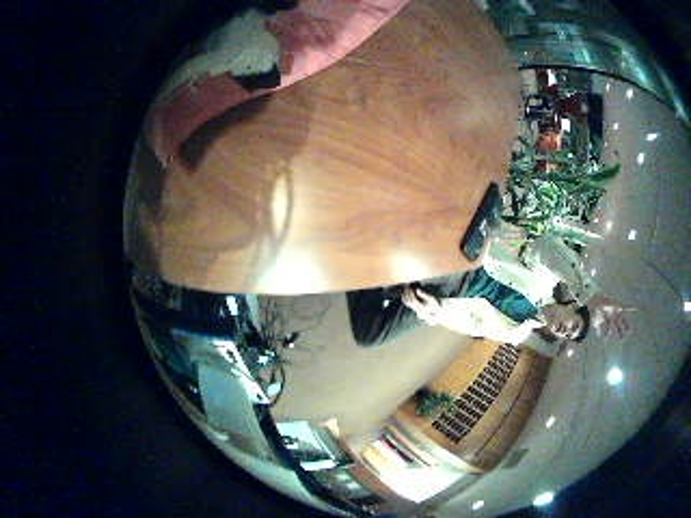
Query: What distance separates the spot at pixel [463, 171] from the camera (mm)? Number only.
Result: 223
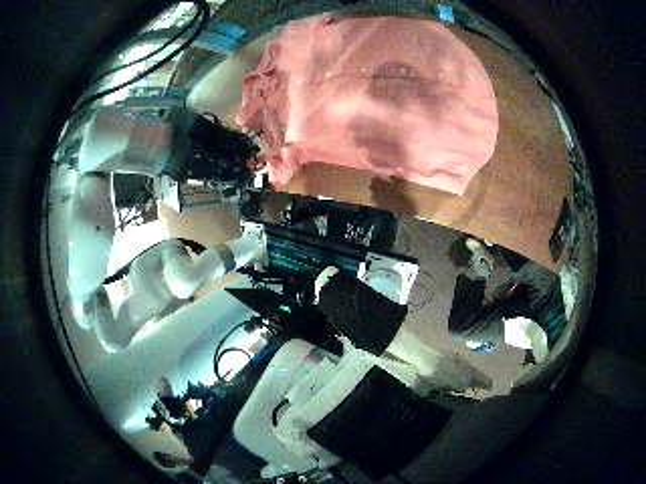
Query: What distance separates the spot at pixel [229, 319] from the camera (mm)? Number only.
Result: 594
